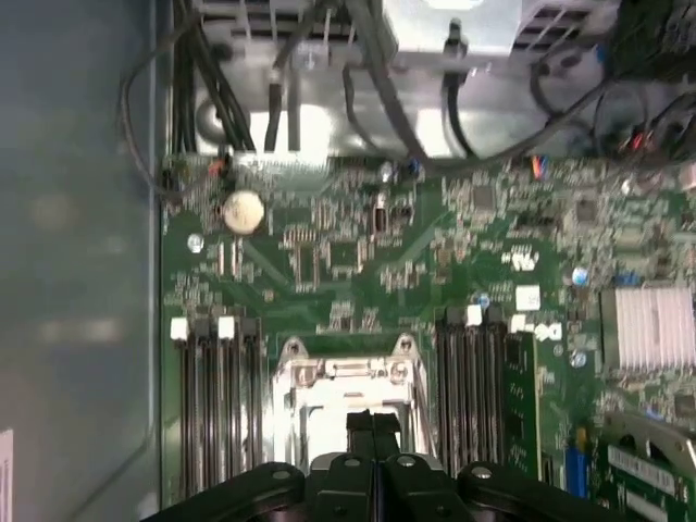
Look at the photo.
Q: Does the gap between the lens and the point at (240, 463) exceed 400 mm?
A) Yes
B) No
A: B
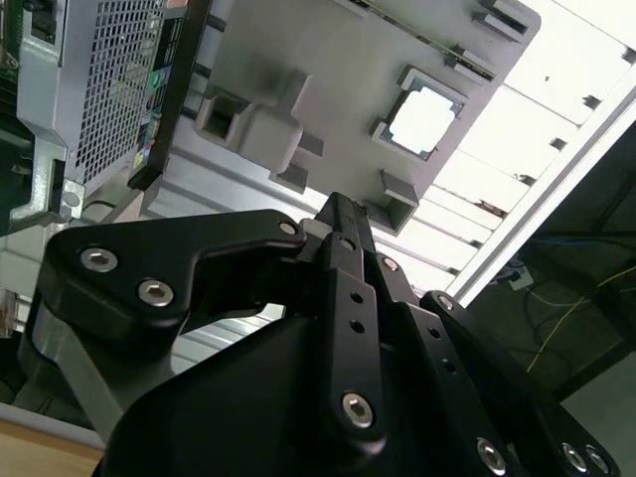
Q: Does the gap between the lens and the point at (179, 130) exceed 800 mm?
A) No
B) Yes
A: A
